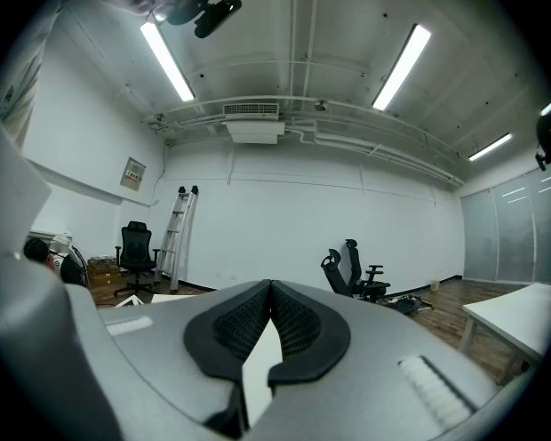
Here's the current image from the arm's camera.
How far is point (362, 252) located from point (339, 97)?
A. 404 cm
B. 717 cm
A
how far apart point (277, 90) and point (315, 159)
A. 205 cm
B. 56 cm
C. 30 cm
D. 108 cm
A
Pick the farther one: point (315, 159) or point (277, 90).
A. point (277, 90)
B. point (315, 159)
B
Looking at this photo, what's the depth of point (362, 252)?
A. 67 cm
B. 144 cm
C. 310 cm
D. 31 cm
C
Camera-to-point (170, 268) range?
A. 303 cm
B. 145 cm
A
What is the direct line distance between point (170, 268) and point (214, 172)?
A. 58 cm
B. 100 cm
C. 173 cm
D. 300 cm
D
